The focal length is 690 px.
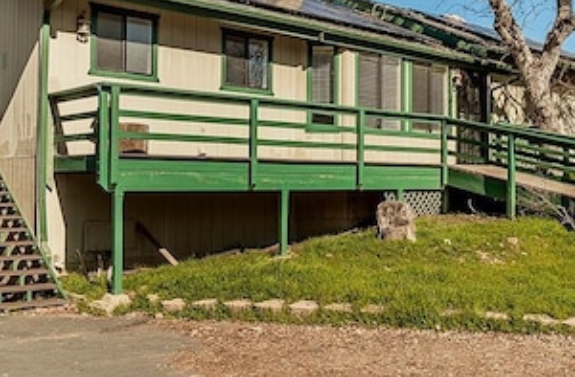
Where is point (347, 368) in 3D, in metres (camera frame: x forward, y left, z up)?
(5.73, -0.51, -1.49)

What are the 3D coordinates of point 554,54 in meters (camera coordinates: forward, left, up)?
(14.52, -5.84, 2.94)

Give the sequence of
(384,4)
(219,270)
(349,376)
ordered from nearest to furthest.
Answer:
(349,376), (219,270), (384,4)

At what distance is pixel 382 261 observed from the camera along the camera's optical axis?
357 inches

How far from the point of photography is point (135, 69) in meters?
11.0

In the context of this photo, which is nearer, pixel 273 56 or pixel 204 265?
pixel 204 265

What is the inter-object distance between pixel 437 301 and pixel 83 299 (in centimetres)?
439

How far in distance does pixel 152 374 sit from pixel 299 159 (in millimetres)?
6248

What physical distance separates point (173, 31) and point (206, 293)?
4.70 m

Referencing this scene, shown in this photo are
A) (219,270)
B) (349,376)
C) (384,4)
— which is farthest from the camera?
(384,4)

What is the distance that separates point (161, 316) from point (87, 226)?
2.89 m

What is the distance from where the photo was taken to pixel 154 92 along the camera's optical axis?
9.28 metres

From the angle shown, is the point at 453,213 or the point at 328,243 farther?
the point at 453,213

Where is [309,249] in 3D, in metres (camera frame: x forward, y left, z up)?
(9.92, -0.34, -0.87)

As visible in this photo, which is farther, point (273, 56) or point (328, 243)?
point (273, 56)

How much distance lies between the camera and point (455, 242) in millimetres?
9440

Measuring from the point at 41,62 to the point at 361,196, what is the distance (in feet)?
19.7

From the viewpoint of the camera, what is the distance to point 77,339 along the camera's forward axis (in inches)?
285

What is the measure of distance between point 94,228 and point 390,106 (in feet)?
20.0

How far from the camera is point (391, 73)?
45.1ft

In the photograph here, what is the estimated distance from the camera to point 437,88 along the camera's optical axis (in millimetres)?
14499

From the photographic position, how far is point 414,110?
45.9ft

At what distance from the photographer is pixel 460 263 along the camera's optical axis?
343 inches
